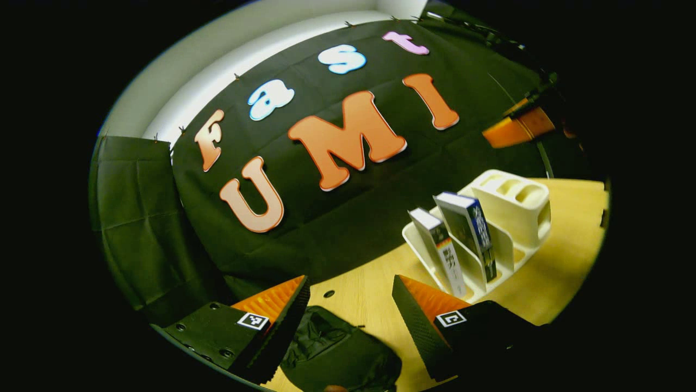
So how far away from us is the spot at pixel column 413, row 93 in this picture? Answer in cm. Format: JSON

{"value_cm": 52.3}

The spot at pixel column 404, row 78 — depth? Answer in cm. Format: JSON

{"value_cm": 48.5}

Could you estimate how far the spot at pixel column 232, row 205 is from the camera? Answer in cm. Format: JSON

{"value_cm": 67.2}

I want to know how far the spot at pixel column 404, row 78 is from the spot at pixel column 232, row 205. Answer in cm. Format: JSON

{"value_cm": 94.5}

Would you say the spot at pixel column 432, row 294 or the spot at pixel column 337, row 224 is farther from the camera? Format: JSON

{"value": "spot at pixel column 337, row 224"}

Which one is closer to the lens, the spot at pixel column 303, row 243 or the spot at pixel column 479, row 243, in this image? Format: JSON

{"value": "spot at pixel column 479, row 243"}

